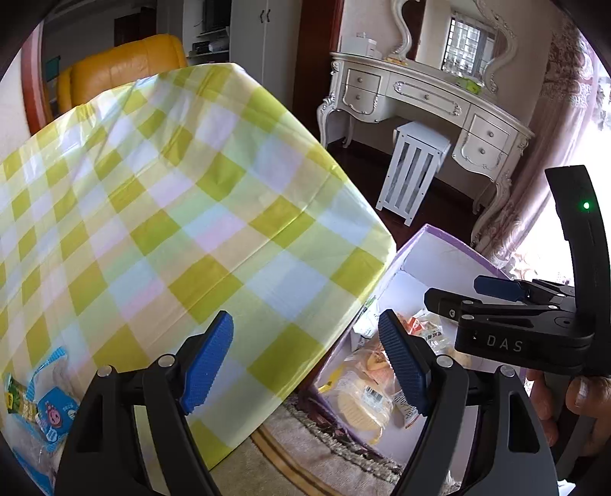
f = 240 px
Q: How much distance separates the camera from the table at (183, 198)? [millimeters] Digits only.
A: 273
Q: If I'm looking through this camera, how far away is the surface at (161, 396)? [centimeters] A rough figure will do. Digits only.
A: 5
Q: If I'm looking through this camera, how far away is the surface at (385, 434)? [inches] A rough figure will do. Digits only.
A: 9
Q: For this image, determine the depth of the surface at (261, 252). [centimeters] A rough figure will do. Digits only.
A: 24
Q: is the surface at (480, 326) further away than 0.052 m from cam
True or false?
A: true
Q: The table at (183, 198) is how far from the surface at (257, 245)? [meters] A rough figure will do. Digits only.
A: 0.13
